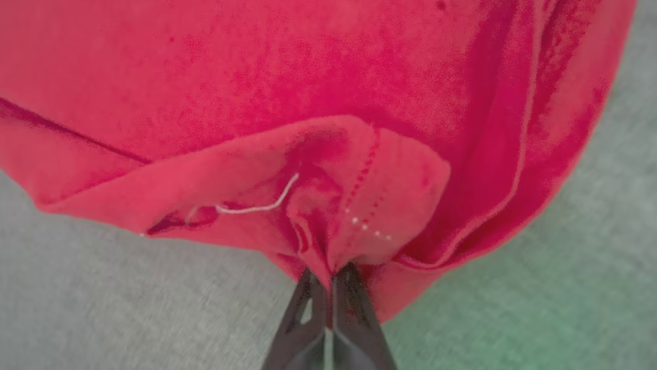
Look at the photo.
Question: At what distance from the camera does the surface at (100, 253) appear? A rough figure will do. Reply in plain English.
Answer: The surface at (100, 253) appears at a camera distance of 13 cm.

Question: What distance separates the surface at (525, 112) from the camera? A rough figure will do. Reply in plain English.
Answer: Looking through the camera, the surface at (525, 112) is about 9 cm away.

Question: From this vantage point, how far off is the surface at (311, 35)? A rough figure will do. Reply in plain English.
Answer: In camera coordinates, the surface at (311, 35) has a depth of 11 cm.

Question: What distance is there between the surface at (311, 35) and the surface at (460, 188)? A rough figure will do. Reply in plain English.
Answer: Measured in 3D, the distance from the surface at (311, 35) to the surface at (460, 188) is 6 cm.

